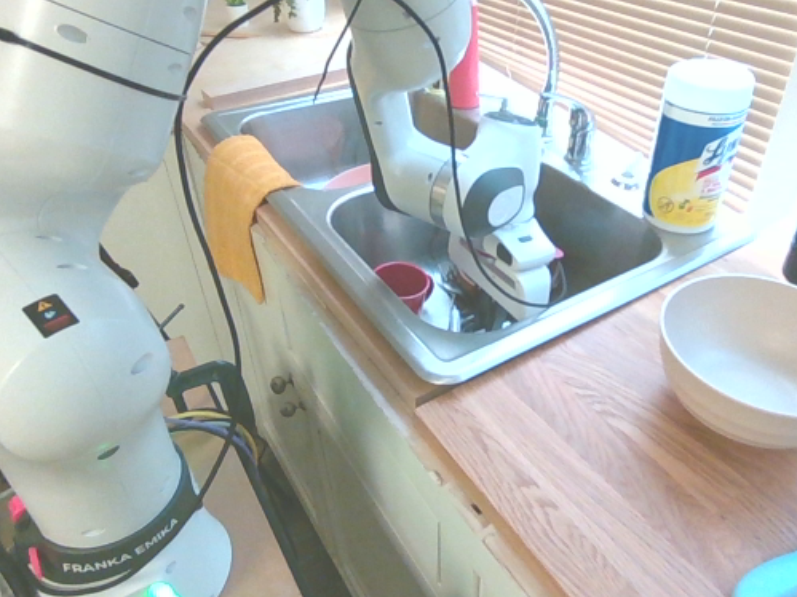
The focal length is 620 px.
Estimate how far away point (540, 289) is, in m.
0.804
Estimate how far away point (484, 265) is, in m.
0.874
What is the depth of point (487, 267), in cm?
86.8
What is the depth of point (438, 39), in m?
0.528
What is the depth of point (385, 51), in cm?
54.1
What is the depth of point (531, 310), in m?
0.809
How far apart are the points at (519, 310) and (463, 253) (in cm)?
14.5
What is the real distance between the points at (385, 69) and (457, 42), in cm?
7.0
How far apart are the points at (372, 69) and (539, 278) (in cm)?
34.8
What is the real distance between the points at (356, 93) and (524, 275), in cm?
30.3
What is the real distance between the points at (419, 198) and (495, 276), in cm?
18.3
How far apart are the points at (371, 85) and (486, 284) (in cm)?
35.8
